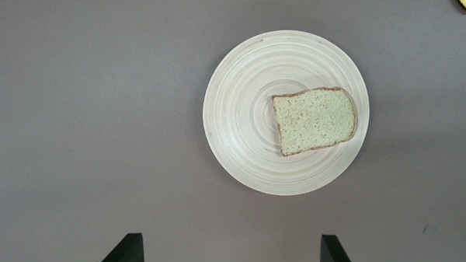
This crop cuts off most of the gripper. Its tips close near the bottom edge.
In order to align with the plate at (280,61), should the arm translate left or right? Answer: Right
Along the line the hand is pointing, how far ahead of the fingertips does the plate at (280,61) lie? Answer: Roughly 403 millimeters
